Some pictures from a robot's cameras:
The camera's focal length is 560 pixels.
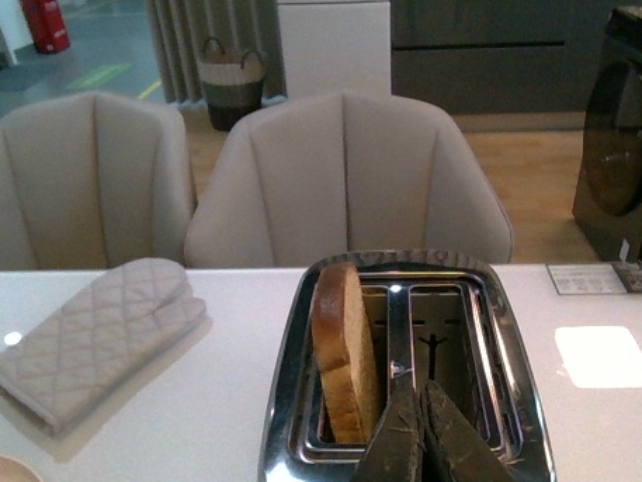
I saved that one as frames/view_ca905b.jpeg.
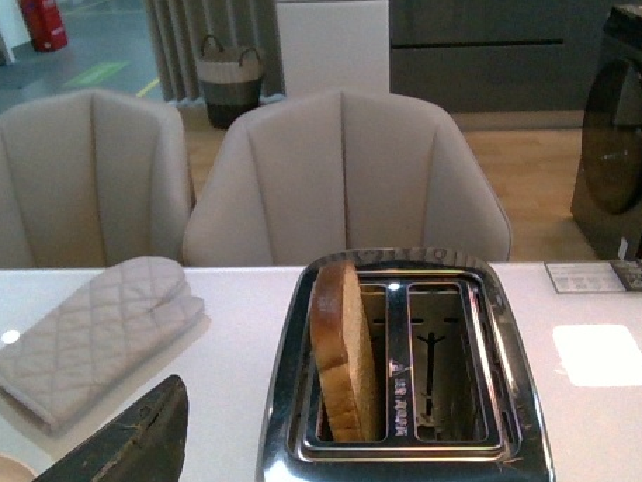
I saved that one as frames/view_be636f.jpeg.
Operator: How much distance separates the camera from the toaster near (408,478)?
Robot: approximately 10.1 inches
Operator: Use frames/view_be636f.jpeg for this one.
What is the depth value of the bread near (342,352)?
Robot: approximately 11.9 inches
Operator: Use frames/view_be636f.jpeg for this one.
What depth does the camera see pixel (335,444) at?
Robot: approximately 11.0 inches
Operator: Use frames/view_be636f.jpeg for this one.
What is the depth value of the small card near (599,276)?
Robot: approximately 27.9 inches
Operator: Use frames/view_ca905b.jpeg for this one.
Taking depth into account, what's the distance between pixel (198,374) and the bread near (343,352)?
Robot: approximately 13.8 inches
